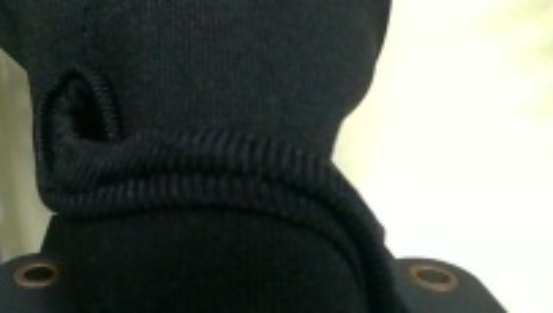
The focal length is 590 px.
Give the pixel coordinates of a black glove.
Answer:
[200,80]

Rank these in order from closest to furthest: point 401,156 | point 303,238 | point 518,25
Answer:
point 303,238 < point 401,156 < point 518,25

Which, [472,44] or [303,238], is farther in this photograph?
[472,44]

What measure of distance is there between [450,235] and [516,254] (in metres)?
0.018

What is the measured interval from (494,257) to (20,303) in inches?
5.49

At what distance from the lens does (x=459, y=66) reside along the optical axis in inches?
7.71

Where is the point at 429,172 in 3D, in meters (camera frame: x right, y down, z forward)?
(0.043, 0.005, 0.182)

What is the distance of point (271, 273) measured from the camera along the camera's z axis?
2.63 inches

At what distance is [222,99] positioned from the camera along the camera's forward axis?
0.075 m

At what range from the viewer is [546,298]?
0.174m

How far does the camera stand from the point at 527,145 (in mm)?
189

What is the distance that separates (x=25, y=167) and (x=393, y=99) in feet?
0.371

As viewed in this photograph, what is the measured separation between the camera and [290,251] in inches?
2.69

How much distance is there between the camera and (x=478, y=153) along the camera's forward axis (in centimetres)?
18.5

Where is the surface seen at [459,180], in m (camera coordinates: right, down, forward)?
(0.051, 0.007, 0.182)

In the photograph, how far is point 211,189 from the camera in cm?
6.7
